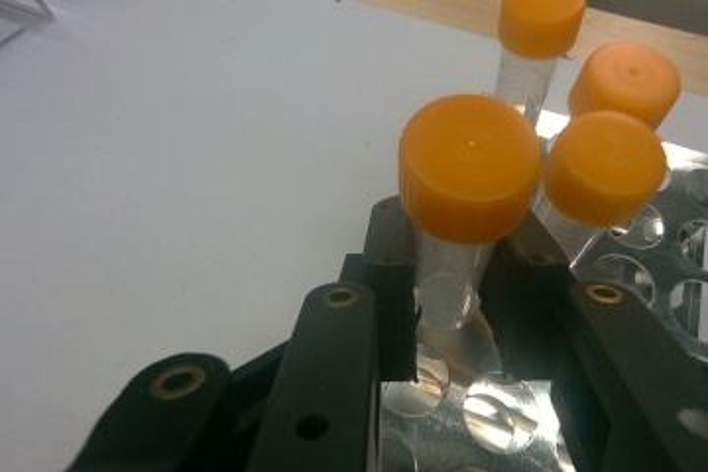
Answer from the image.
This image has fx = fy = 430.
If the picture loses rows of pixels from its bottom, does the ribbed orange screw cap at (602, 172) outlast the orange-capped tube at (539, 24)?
no
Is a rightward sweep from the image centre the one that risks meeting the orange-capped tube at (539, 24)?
yes
